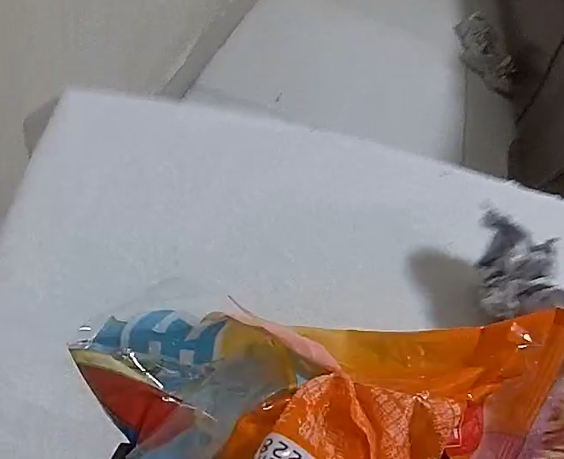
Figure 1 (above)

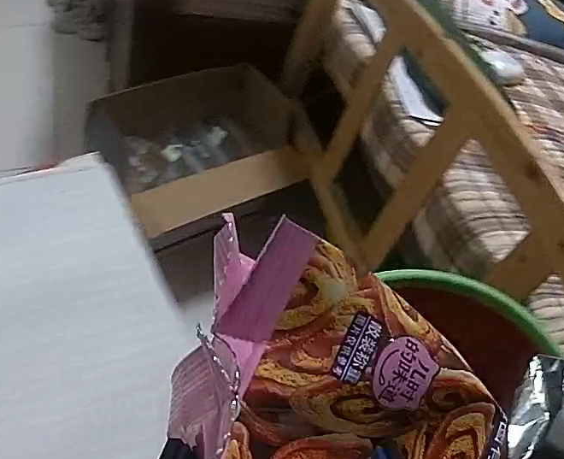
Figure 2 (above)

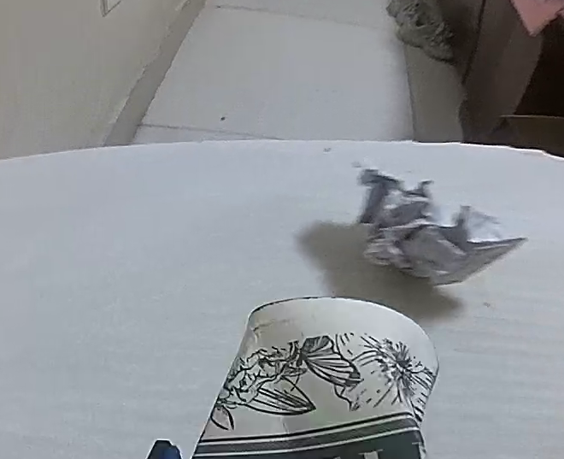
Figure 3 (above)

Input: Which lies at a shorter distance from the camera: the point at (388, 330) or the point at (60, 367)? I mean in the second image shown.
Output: point at (388, 330)
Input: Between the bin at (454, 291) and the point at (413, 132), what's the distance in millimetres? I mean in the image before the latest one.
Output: 295
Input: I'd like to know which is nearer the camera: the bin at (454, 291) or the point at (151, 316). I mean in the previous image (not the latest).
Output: point at (151, 316)
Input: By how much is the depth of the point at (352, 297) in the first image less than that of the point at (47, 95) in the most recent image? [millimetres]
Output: 403
